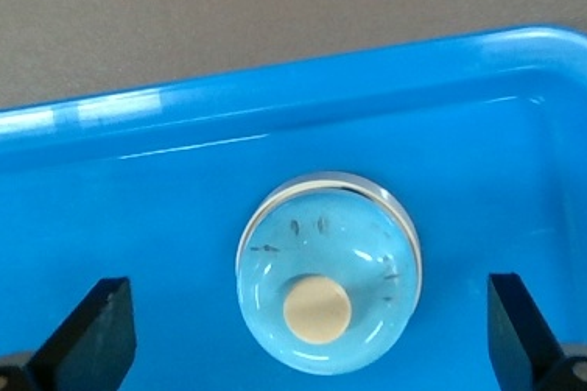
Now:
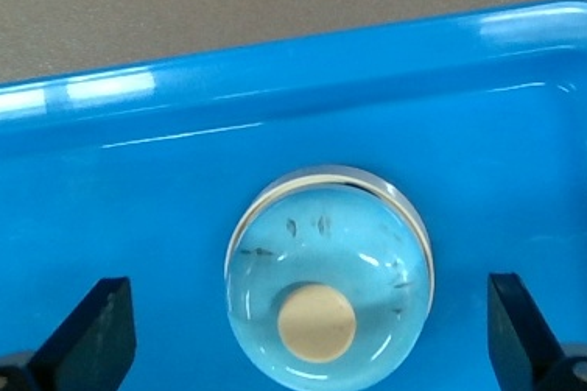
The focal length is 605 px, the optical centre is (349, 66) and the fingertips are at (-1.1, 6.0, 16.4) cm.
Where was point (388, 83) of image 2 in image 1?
[380, 99]
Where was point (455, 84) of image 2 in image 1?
[440, 98]
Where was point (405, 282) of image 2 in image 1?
[394, 274]
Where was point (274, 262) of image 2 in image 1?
[280, 257]
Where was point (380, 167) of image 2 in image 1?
[375, 173]
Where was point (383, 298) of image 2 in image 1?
[375, 288]
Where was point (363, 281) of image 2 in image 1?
[357, 273]
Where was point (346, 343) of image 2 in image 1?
[343, 327]
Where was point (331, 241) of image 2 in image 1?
[330, 239]
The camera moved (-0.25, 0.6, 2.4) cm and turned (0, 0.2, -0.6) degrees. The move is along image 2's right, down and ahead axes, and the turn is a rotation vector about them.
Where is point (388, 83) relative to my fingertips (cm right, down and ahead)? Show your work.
Match in image 1: (380, 99)
Lens distortion: small
Corrected for the turn = (380, 99) rotated by (0, -0.2, 0.6) degrees = (378, 99)
Parallax in y = 99 - 83 = 16 px
Pixels from centre = 99 - 66 = 33 px
Depth = (focal length * move down - pixels from centre * move ahead) / parallax = (605 * 0.6 - 33 * 2.4) / 16 = (363 - 79.2) / 16 = 283.8 / 16 = 17.7 cm
Right of the camera = (x - centre x) * depth / focal length = (388 - 349) * 17.7 / 605 = 1.1 cm
Down from the camera = (y - centre y) * depth / focal length = (83 - 66) * 17.7 / 605 = 0.5 cm
From the fingertips = (right, down, depth) - fingertips = (1.1, 0.5, 17.7) - (-1.1, 6.0, 16.4) = (2.2, -5.5, 1.3) cm
Would the fingertips close on that exact spot? no
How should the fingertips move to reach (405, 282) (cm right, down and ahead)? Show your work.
Match in image 1: (394, 274)
Lens distortion: small, but there's too little parallax to triangulate reliably
Depth: about 16.4 cm
Right of the camera = (x - centre x) * depth / focal length = (405 - 349) * 16.4 / 605 = 1.5 cm
Down from the camera = (y - centre y) * depth / focal length = (282 - 66) * 16.4 / 605 = 5.9 cm
From the fingertips = (right, down, depth) - fingertips = (1.5, 5.9, 16.4) - (-1.1, 6.0, 16.4) = (2.6, -0.1, 0.0) cm
Would the fingertips close on that exact spot? maybe
